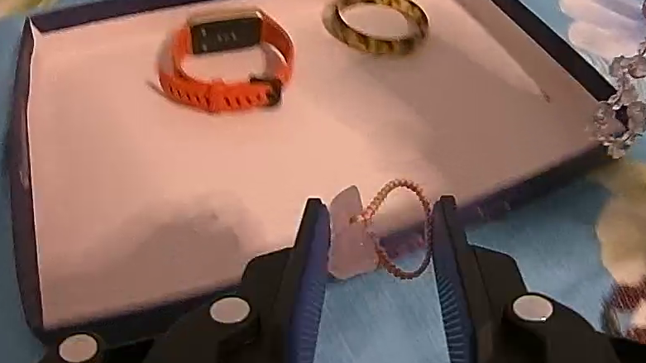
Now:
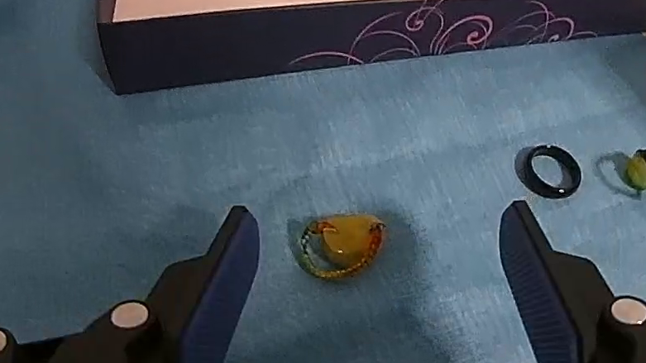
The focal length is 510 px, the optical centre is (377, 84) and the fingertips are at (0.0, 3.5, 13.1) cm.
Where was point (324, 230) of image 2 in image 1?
out of view
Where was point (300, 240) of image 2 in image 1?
out of view
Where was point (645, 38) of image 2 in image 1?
[586, 183]
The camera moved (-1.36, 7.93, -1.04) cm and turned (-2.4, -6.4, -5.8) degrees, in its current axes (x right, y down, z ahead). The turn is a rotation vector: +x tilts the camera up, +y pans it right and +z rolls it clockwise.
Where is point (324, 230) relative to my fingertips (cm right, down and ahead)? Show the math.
Same point in image 1: out of view, so can't triangulate
Depth by eye ≈ 13.7 cm
Right of the camera = (x - centre x) * depth / focal length = (324 - 377) * 13.7 / 510 = -1.4 cm
Down from the camera = (y - centre y) * depth / focal length = (230 - 84) * 13.7 / 510 = 3.9 cm
From the fingertips = (right, down, depth) - fingertips = (-1.4, 3.9, 13.7) - (0.0, 3.5, 13.1) = (-1.4, 0.4, 0.6) cm
Is that point where the fingertips would close? yes
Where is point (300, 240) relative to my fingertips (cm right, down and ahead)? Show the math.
Same point in image 1: out of view, so can't triangulate
Depth by eye ≈ 14.0 cm
Right of the camera ≈ -2.2 cm
Down from the camera ≈ 4.5 cm
From the fingertips = (right, down, depth) - fingertips = (-2.2, 4.5, 14.0) - (0.0, 3.5, 13.1) = (-2.2, 1.0, 0.9) cm
Is that point where the fingertips would close? maybe
